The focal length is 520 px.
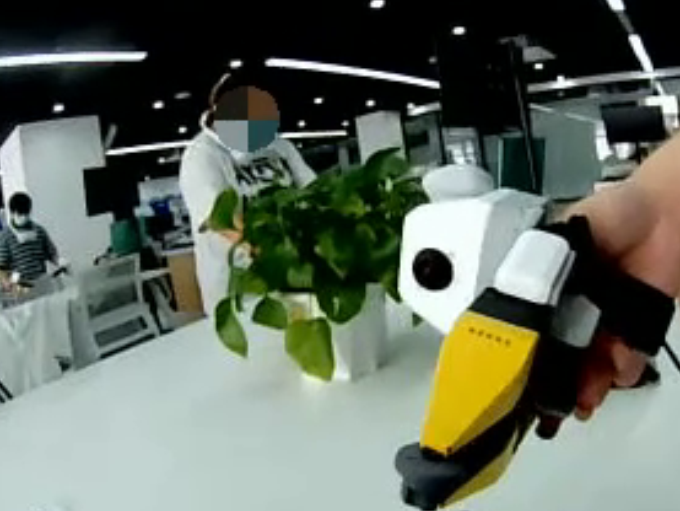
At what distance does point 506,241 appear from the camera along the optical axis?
0.745 ft

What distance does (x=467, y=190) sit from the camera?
264mm

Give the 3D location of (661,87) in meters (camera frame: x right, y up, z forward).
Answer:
(3.690, 2.125, 5.056)

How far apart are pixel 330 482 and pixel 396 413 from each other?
0.15m

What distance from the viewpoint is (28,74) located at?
404.4 centimetres

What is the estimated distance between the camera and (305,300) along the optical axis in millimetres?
677

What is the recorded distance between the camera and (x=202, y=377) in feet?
2.81

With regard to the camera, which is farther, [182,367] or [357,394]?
[182,367]

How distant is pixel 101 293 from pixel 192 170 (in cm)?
158.8

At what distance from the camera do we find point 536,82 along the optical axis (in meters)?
5.64

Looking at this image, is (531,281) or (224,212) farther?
(224,212)

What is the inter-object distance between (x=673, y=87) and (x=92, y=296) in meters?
6.10

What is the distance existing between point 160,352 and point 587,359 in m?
1.04

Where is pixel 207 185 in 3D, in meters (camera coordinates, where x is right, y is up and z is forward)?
(-0.403, 0.219, 1.542)

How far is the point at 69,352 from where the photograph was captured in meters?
1.08

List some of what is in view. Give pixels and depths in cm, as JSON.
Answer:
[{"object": "vise screw", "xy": [428, 480], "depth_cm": 11.5}]

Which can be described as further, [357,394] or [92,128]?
[92,128]

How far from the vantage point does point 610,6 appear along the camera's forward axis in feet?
14.09
